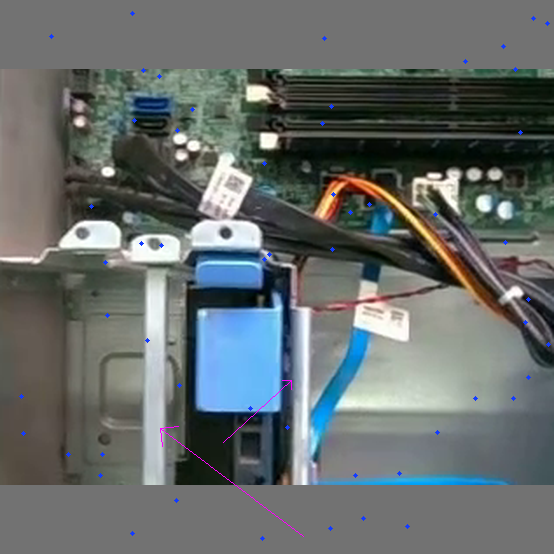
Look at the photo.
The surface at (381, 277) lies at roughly 0.28 meters from the camera.
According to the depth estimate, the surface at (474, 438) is 0.33 meters from the camera.
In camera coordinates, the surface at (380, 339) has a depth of 0.33 meters.
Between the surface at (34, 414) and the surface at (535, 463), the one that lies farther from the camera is the surface at (535, 463).
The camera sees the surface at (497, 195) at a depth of 0.32 meters.
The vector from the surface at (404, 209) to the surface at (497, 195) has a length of 0.07 meters.
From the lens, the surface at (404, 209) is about 0.27 meters away.
